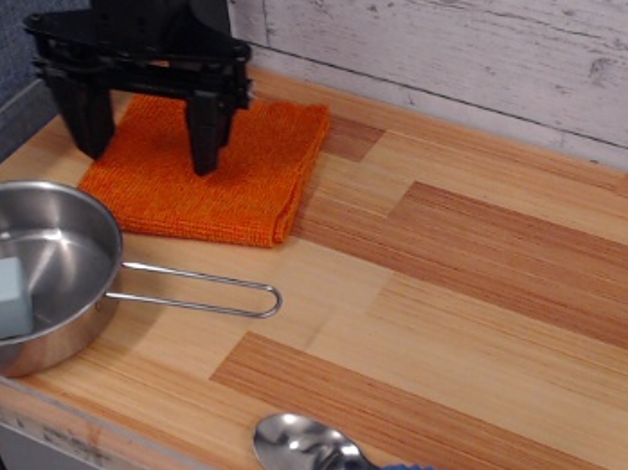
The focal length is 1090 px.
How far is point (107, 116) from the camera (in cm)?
52.8
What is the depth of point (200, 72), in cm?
49.0
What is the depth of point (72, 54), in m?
0.49
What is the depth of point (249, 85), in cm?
48.6
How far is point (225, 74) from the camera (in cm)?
48.2
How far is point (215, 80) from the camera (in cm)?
48.0
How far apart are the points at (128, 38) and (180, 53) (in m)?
0.02
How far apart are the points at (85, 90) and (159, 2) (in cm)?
6.5
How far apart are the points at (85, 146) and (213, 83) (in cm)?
7.7
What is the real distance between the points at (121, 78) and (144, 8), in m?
0.05
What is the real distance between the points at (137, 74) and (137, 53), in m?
0.02
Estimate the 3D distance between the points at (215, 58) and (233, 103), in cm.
2.6
